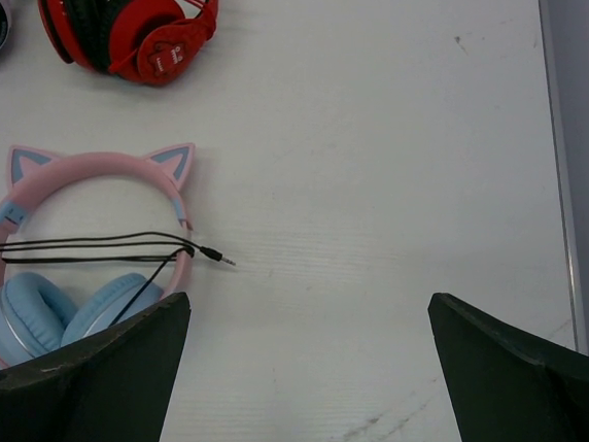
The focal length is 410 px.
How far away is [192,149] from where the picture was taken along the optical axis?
1.297 ft

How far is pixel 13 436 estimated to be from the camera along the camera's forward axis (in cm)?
6.3

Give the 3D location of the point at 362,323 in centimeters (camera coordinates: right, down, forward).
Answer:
(6.5, 9.7, 37.8)

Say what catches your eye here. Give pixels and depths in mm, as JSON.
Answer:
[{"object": "headphones", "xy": [97, 165], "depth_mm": 398}]

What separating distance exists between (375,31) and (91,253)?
38.1 cm

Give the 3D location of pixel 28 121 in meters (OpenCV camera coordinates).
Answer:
(-0.265, -0.099, 0.415)

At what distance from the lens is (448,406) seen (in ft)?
1.189

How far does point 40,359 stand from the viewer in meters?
0.086

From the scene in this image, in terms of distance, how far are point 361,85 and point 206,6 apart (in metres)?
0.175

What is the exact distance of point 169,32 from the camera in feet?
1.218

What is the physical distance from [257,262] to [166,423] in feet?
0.530

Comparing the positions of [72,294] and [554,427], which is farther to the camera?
[72,294]

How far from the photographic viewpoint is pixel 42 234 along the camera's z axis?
387 millimetres

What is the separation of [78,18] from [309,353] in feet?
1.171

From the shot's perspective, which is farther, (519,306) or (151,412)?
(519,306)

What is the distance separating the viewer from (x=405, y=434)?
0.355 meters

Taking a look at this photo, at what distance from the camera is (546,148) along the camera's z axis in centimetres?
43.3
